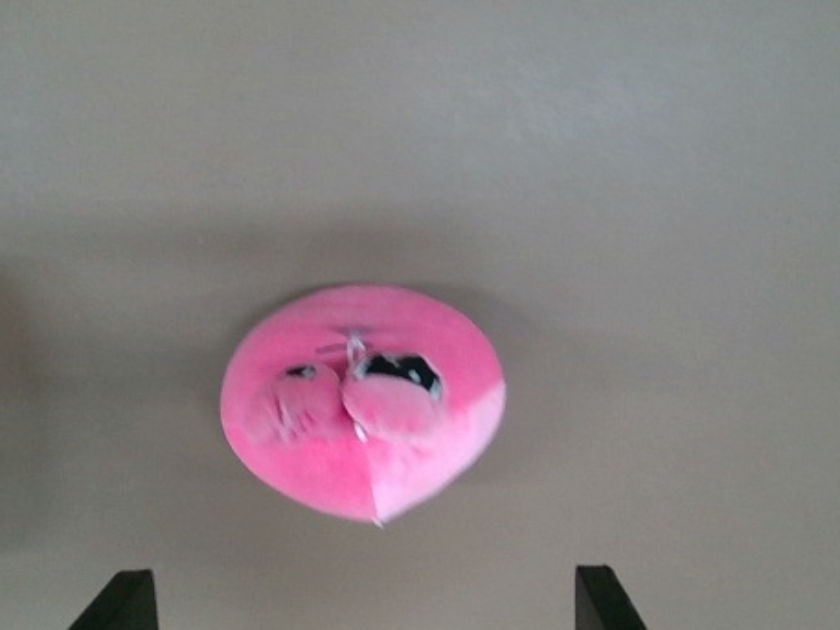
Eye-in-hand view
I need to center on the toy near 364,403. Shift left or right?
left
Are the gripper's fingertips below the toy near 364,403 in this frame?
yes
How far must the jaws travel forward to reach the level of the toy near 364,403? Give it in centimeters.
21.6
